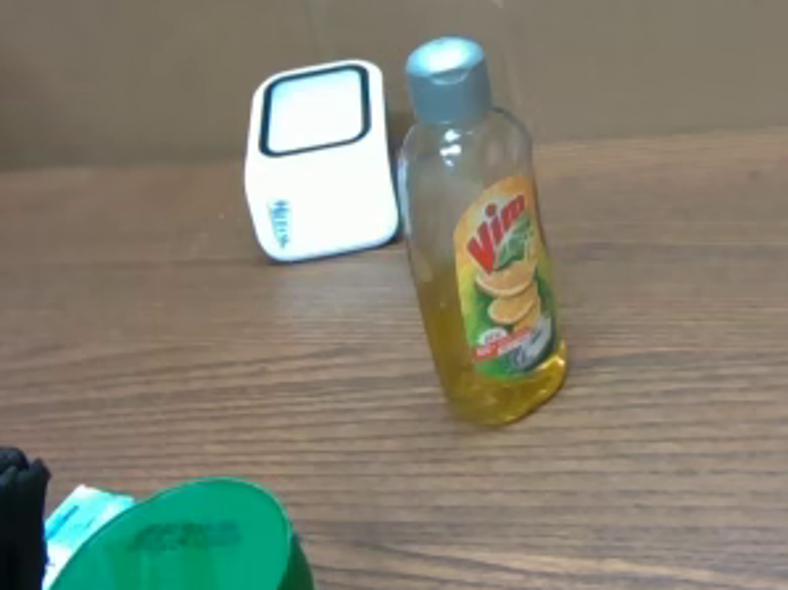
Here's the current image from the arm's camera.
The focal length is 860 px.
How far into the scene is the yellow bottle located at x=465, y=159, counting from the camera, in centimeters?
The yellow bottle located at x=465, y=159 sits about 33.0 centimeters away.
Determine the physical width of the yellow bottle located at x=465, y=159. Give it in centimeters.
My estimate is 5.5 centimeters.
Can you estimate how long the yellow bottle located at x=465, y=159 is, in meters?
I'd guess 0.166 meters.
